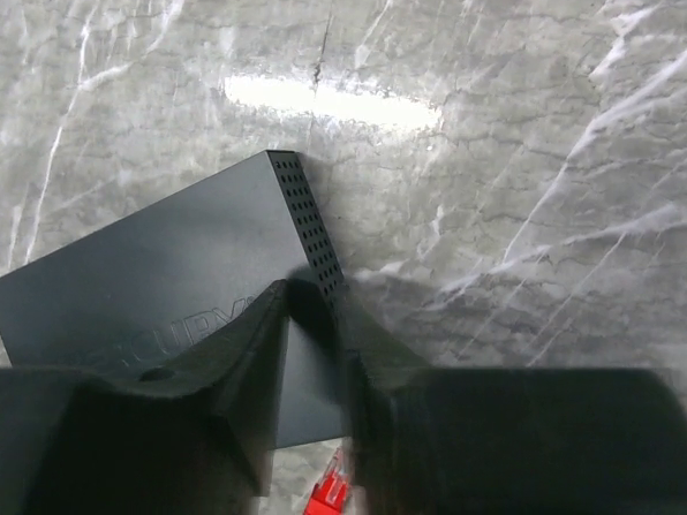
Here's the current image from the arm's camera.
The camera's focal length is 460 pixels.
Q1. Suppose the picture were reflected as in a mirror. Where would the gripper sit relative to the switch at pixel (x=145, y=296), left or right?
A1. left

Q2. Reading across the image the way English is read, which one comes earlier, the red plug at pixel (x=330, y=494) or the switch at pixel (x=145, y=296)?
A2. the switch

